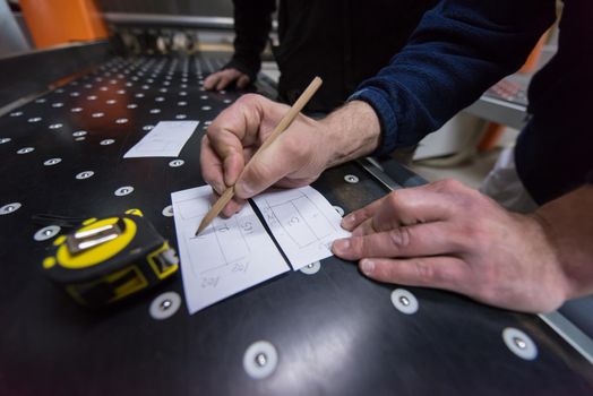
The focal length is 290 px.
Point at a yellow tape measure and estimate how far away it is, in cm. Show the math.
Position in the image: (110, 259)
Edge pixels: (45, 270), (172, 249)
Size in the image = √((172 − 45)² + (270 − 249)²) = 129 px
True size ≈ 7.1 cm
Distance from the camera = focal length × true size ÷ size in the image = 290 × 7.1 ÷ 129 = 16.0 cm
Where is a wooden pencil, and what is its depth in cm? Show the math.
Position in the image: (266, 144)
Edge pixels: (196, 234), (319, 78)
Size in the image = √((319 − 196)² + (234 − 78)²) = 199 px
True size ≈ 16.7 cm
Distance from the camera = focal length × true size ÷ size in the image = 290 × 16.7 ÷ 199 = 24.3 cm
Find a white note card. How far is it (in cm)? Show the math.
Position in the image: (221, 250)
Edge pixels: (173, 192), (250, 286)
Size in the image = √((250 − 173)² + (286 − 192)²) = 122 px
True size ≈ 8.8 cm
Distance from the camera = focal length × true size ÷ size in the image = 290 × 8.8 ÷ 122 = 20.9 cm
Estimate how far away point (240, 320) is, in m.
0.172
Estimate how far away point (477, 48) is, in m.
0.302
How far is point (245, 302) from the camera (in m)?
0.181
